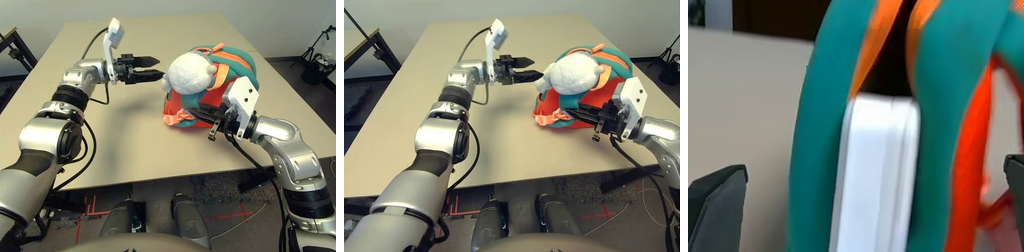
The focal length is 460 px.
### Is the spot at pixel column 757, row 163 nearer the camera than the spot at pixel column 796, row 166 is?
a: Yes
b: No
b

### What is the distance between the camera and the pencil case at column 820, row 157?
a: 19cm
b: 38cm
a

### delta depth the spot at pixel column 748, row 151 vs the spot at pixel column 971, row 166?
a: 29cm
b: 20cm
a

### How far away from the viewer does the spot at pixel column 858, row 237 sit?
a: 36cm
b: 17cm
b

